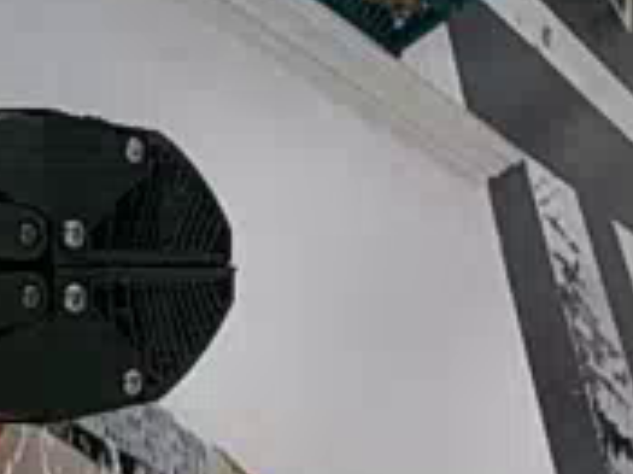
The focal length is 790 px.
Which is further into the scene, the surface at (414, 360) or the surface at (555, 374)?
=> the surface at (555, 374)
Compute the depth difference, the surface at (613, 95) minus the surface at (580, 132).
=> about 2.6 ft
Calculate the distance from the surface at (613, 95) to the surface at (414, 360).
=> about 14.0 ft
